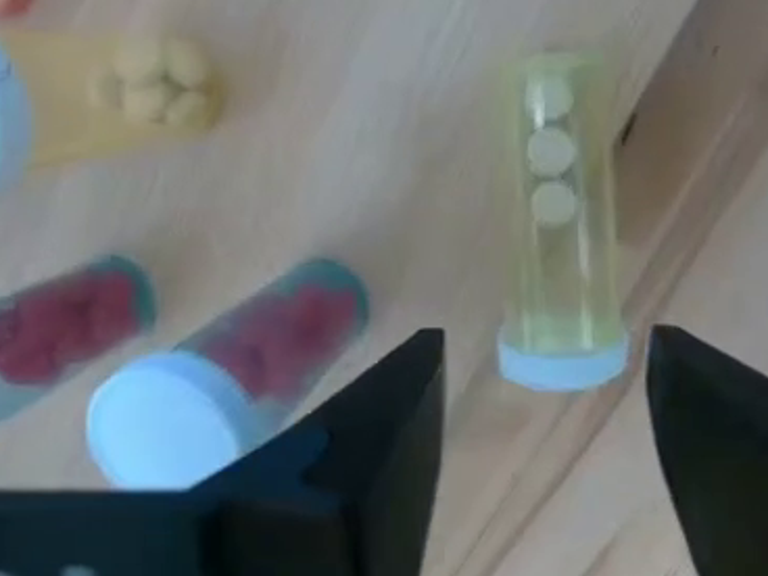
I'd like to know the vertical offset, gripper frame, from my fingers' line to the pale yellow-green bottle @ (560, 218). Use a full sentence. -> On the wrist cam picture, the pale yellow-green bottle @ (560, 218) is away from where the fingers aim, vertically, by 10 millimeters up.
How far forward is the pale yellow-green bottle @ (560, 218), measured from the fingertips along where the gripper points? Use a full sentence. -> The gripper's remaining advance to be level with the pale yellow-green bottle @ (560, 218) is 40 millimeters.
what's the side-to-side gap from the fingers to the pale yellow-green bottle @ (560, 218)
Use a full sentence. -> The TCP must translate sideways to align with the pale yellow-green bottle @ (560, 218), by 5 millimeters right.
